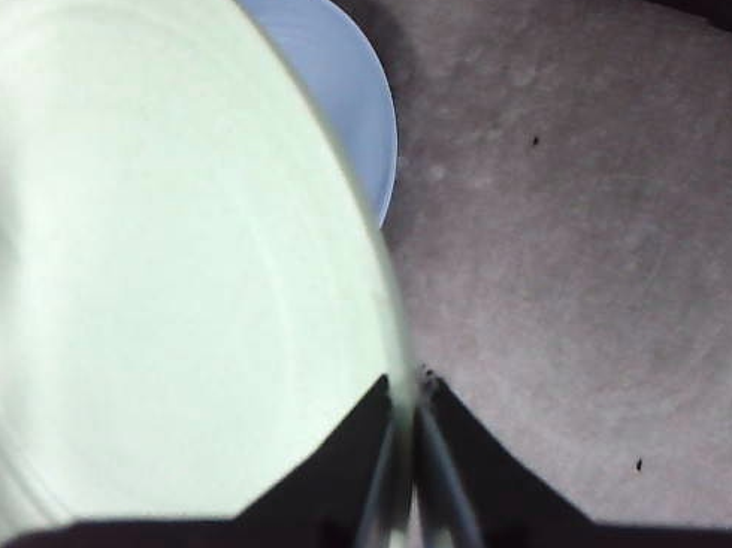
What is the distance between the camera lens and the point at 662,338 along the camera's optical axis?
31.1 cm

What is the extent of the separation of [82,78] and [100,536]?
0.460ft

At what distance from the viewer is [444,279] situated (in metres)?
0.363

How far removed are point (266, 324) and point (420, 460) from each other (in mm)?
64

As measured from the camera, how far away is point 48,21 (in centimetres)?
16.8

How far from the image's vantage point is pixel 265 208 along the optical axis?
15.5 centimetres

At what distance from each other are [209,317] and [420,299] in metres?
0.209

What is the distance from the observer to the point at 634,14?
12.43 inches

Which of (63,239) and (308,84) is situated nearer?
(63,239)

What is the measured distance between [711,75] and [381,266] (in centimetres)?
24.9

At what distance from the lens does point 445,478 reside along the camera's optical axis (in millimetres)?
93

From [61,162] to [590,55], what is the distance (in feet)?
0.821

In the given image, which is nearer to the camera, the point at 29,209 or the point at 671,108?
the point at 29,209

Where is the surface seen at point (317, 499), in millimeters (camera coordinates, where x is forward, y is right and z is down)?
(85, -6, 28)

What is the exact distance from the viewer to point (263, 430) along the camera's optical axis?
170 millimetres

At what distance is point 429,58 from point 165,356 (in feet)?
0.809

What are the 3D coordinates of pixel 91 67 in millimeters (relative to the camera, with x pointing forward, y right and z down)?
(168, -66, -50)

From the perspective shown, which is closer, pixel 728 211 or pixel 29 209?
pixel 29 209

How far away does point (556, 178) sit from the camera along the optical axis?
334 mm

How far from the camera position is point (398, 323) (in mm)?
124

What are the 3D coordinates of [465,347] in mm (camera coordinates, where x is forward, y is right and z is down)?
(357, 53, 39)

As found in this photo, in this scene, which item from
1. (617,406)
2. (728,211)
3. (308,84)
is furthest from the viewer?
(308,84)

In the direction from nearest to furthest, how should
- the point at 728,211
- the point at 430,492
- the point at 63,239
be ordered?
the point at 430,492 → the point at 63,239 → the point at 728,211
